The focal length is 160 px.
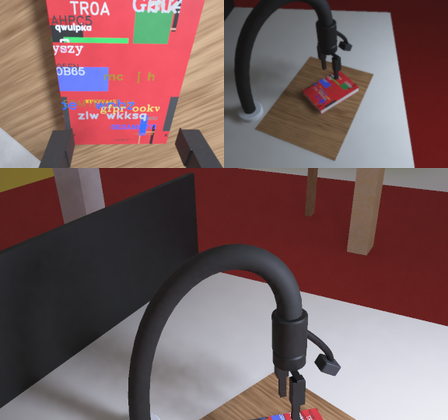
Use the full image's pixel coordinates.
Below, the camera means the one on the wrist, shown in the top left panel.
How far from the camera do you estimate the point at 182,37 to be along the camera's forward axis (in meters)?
0.15

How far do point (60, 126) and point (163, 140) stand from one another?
140 mm

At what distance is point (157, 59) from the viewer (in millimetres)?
159

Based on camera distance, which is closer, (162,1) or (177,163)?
(162,1)

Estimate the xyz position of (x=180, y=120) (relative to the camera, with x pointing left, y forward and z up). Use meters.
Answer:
(-0.097, 0.230, -0.052)

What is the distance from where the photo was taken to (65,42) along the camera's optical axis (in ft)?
0.48

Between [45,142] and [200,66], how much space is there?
23.3 centimetres

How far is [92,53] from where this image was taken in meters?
0.15

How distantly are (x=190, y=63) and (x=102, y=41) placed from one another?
0.350ft

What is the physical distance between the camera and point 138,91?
17.6cm

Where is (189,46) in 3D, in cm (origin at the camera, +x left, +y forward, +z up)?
(-7.3, 15.4, 3.5)

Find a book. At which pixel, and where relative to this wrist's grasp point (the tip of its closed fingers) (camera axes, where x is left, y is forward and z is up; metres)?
[121,65], offset (-0.001, 0.063, 0.049)

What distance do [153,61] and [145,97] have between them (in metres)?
0.04

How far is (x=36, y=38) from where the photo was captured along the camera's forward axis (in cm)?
16.7

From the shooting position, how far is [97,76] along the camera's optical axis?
0.17 metres

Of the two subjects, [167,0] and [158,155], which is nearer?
[167,0]

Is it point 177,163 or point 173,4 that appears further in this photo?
point 177,163

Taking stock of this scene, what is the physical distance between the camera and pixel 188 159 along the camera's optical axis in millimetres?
87
